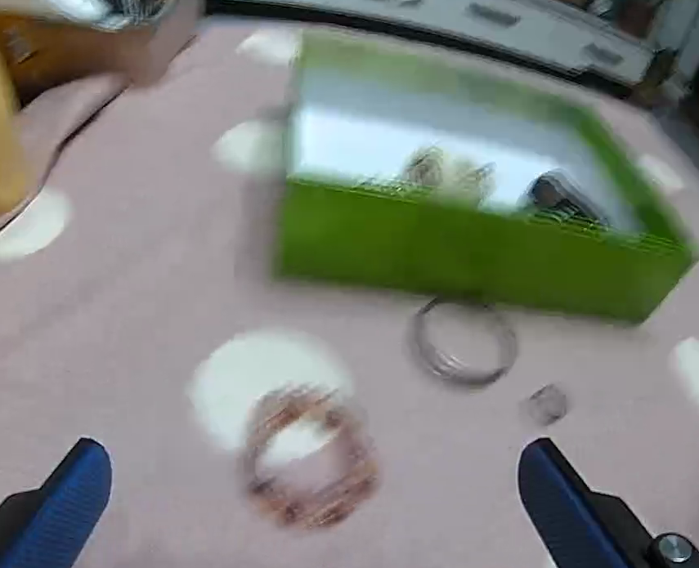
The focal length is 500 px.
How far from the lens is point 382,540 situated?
19.4 cm

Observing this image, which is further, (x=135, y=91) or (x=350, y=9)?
(x=350, y=9)

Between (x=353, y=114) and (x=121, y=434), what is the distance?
0.33m

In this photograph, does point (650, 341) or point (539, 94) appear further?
point (539, 94)

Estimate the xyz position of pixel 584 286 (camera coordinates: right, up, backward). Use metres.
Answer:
(0.150, -0.001, -0.295)

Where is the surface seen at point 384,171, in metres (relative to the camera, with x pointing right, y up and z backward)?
(0.027, 0.086, -0.375)

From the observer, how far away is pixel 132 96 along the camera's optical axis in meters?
0.38

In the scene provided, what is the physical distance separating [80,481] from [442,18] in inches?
80.76

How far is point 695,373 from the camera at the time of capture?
314 millimetres

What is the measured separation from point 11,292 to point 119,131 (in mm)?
169

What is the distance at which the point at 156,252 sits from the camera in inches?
10.69

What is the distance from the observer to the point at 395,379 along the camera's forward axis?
0.833 feet

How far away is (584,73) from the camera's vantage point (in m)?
2.08

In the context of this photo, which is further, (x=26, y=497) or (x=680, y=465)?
(x=680, y=465)

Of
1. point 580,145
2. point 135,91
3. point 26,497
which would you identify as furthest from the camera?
point 580,145

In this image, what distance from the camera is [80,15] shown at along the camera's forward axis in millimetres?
303

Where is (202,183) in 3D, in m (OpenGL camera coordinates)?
(-0.098, 0.068, -0.322)

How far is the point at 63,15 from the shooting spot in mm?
291

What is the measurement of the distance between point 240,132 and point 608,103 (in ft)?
1.99

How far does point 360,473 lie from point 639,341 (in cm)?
23.9

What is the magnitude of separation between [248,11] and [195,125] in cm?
162.3

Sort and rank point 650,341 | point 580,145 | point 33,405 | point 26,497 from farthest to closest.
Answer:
point 580,145
point 650,341
point 33,405
point 26,497

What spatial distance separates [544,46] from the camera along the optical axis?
1887mm
